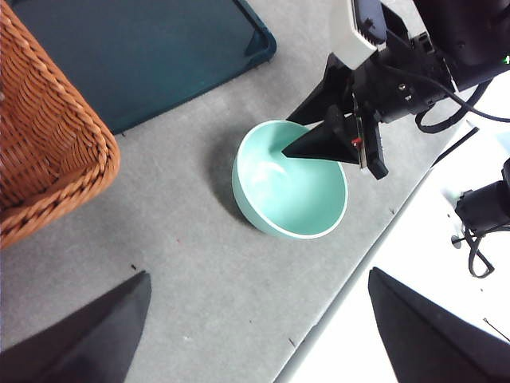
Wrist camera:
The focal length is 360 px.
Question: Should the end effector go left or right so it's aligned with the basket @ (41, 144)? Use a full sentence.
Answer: In this image, the basket @ (41, 144) sits on the gripper's left.

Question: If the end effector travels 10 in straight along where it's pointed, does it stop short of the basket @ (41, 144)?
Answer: no

